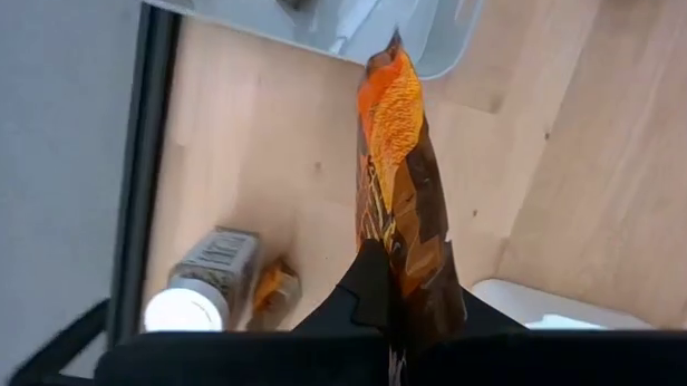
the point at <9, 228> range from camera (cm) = 109.4
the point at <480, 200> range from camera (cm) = 30.1
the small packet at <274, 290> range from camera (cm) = 26.6
